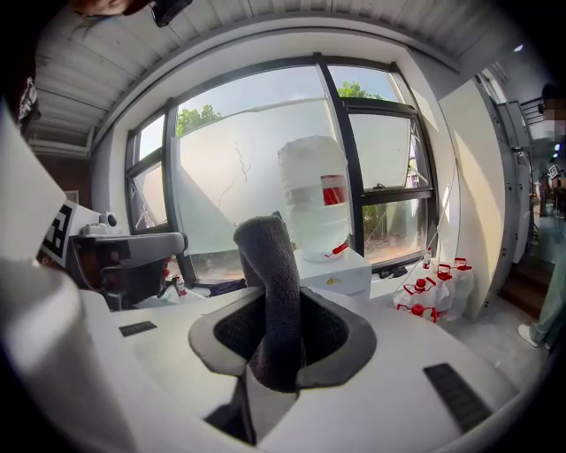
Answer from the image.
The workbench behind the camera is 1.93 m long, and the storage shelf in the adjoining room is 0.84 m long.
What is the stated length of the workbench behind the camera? The stated length of the workbench is 1.93 m.
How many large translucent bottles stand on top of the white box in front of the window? One large translucent bottle stands on top of the white box.
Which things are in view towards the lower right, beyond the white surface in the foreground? Red-capped containers, the floor and part of a person.
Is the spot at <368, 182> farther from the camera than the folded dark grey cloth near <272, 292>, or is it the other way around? The spot at <368, 182> is further away.
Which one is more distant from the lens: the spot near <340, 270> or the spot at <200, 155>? It's the spot at <200, 155>.
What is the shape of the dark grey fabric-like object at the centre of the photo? It is long and narrow, with a bend near its upper end.
